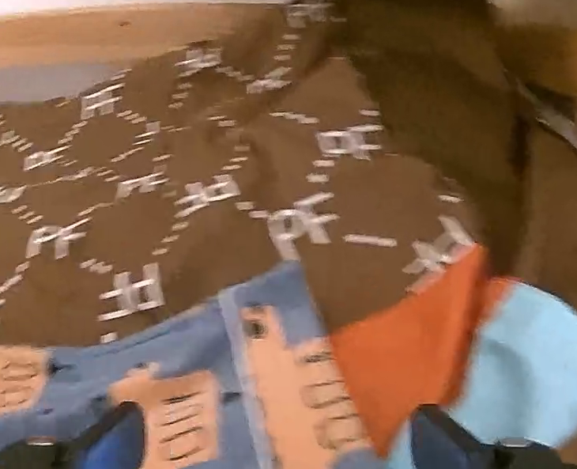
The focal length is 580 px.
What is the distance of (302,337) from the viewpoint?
23.8 cm

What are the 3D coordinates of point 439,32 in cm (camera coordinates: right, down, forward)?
(11.4, -15.4, 41.7)

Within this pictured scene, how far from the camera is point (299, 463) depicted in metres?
0.187

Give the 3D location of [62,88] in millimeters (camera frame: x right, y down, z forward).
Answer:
(-230, -152, 559)

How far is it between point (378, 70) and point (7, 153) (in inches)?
12.57

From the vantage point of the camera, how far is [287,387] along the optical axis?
0.218 meters

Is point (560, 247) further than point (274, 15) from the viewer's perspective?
No

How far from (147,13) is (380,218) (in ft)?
1.275

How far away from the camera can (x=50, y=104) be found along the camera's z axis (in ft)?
1.737

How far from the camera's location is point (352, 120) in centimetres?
33.1

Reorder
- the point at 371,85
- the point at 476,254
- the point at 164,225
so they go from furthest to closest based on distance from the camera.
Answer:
the point at 371,85, the point at 164,225, the point at 476,254

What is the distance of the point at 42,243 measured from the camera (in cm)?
32.1

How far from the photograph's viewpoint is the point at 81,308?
292 millimetres

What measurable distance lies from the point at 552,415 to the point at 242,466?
0.337 feet

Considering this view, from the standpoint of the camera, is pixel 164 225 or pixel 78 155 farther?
pixel 78 155

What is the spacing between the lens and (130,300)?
0.290 m

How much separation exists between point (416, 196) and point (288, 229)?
65 mm

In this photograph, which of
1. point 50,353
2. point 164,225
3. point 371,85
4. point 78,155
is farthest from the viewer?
point 78,155

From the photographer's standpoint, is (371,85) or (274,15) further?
(274,15)

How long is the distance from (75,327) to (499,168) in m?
0.257

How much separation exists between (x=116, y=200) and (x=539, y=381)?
274mm

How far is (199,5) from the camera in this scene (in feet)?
1.807

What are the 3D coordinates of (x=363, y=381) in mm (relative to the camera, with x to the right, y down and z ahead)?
(29, 55, 217)
